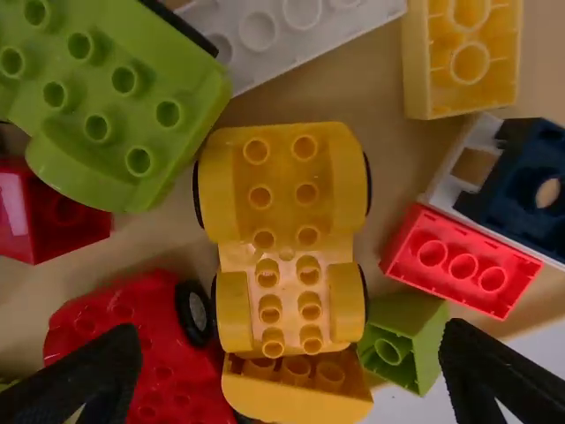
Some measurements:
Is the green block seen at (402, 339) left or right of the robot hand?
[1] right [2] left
[1]

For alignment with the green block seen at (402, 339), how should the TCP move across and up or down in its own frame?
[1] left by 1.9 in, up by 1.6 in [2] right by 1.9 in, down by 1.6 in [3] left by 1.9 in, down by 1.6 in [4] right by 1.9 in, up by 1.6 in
[2]

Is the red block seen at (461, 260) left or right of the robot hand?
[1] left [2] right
[2]

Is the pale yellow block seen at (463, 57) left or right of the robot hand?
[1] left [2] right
[2]

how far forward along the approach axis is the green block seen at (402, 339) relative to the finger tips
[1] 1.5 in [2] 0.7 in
[1]

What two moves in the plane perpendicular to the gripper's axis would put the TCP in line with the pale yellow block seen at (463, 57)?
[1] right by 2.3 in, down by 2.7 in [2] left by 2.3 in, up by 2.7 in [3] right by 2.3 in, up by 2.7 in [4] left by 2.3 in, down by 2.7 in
[3]

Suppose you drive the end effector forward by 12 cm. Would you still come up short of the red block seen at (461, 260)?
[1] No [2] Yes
[1]

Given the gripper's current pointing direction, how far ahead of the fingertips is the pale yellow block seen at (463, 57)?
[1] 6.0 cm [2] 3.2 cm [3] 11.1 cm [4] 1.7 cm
[1]

